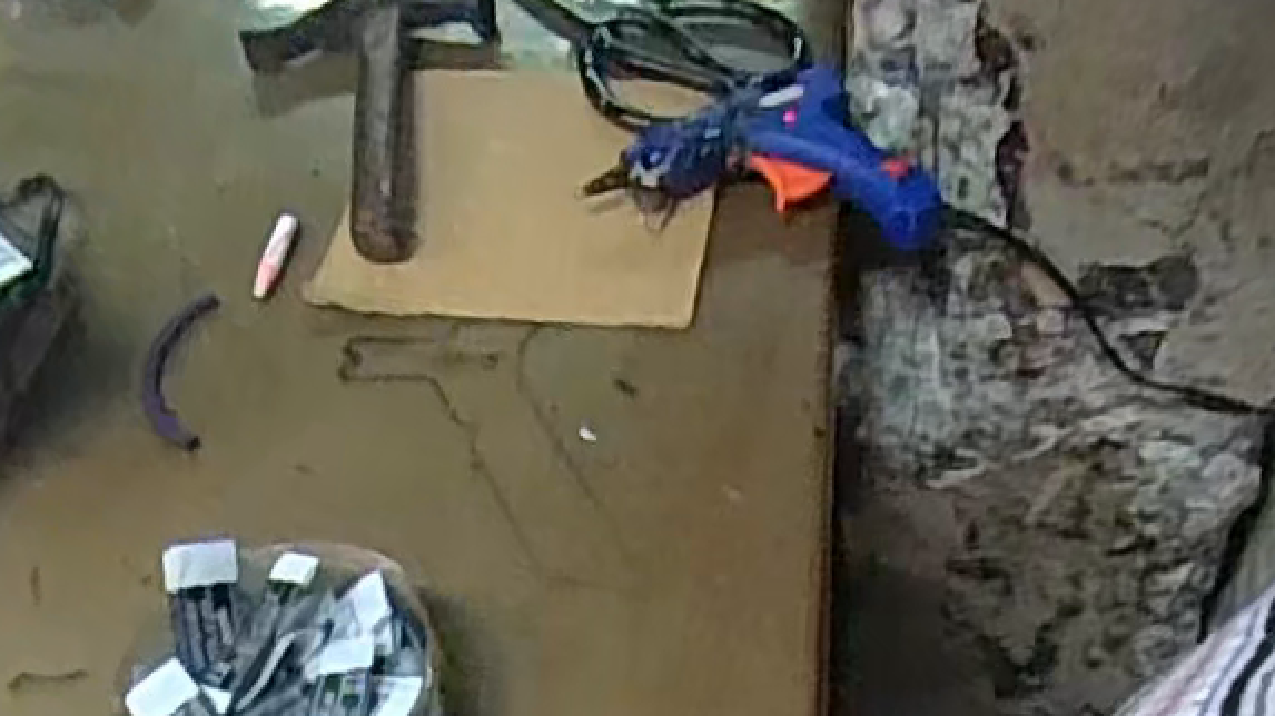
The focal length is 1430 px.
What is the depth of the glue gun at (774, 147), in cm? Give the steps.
Edges: (590, 181), (936, 244)
True span across the line of sight ~ 14.8 cm
Apparent span = sqrt((936 - 590)**2 + (244 - 181)**2) = 352 px
Distance = focal length * true span / apparent span = 1430 * 14.8 / 352 = 60.1 cm
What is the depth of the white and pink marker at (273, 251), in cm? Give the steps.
Edges: (294, 214), (256, 301)
True span across the line of sight ~ 4.0 cm
Apparent span = sqrt((294 - 256)**2 + (301 - 214)**2) = 95 px
Distance = focal length * true span / apparent span = 1430 * 4.0 / 95 = 60.2 cm
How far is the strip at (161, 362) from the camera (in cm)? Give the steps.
Edges: (203, 293), (180, 451)
True span across the line of sight ~ 6.3 cm
Apparent span = sqrt((203 - 180)**2 + (451 - 293)**2) = 160 px
Distance = focal length * true span / apparent span = 1430 * 6.3 / 160 = 56.3 cm
